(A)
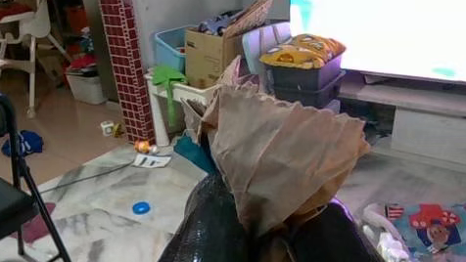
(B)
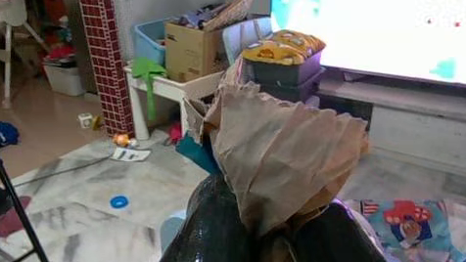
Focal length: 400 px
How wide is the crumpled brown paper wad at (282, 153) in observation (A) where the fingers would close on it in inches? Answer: Maybe 0.9 in.
